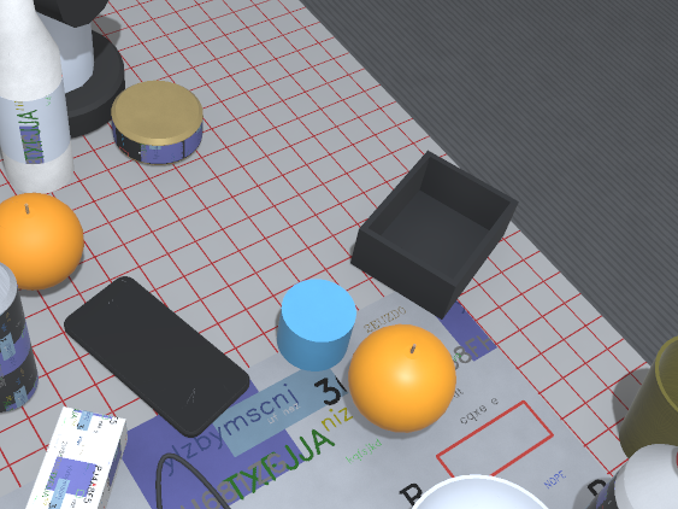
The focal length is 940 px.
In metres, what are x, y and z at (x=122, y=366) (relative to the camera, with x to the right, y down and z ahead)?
(-0.172, 0.088, 0.746)

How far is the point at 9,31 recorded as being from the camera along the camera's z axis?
28.24 inches

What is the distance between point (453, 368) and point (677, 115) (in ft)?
4.810

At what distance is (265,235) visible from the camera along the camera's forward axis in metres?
0.855

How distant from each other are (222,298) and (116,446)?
176 mm

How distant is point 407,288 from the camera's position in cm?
82.4

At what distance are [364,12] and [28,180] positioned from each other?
1.349 m

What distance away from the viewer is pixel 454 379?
2.378ft

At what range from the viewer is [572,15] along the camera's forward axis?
2.154 meters

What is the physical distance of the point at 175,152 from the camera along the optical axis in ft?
2.875

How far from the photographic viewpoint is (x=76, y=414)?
68.7 centimetres

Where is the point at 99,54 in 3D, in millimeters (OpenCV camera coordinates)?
(-233, -194, 916)

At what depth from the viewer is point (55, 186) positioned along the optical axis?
2.786ft

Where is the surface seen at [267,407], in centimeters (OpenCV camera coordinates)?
(-5.7, 12.1, 75.1)

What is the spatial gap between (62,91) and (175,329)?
0.220 m

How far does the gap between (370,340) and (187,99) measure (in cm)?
32.1

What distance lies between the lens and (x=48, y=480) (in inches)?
25.78

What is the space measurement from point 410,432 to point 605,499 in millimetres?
153
